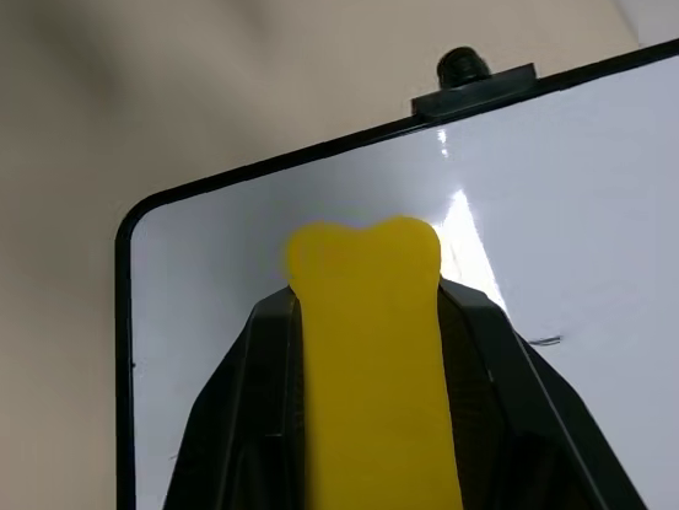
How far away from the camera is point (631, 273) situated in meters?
0.104

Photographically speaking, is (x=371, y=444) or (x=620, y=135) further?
(x=620, y=135)

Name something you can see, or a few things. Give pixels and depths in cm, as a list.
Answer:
- eraser [373,371]: 8.4 cm

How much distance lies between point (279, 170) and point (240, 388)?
71 mm

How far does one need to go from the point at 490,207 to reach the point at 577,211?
1.9 cm

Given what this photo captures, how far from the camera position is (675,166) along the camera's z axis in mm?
110

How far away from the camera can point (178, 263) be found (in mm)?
119

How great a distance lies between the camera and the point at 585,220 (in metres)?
0.109

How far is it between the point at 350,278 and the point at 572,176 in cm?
6.0

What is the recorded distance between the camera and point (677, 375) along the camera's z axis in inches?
3.77

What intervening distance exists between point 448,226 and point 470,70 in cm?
4.3

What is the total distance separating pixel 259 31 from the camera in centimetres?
19.2

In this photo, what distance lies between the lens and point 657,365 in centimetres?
9.7

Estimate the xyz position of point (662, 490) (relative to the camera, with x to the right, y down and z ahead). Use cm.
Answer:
(5.9, 4.3, 9.0)

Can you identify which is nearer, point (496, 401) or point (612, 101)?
point (496, 401)

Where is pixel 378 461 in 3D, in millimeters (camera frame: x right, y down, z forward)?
(6, 33, 77)

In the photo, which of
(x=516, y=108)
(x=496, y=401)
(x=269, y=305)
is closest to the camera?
(x=496, y=401)

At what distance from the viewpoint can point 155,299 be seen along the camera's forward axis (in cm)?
11.7
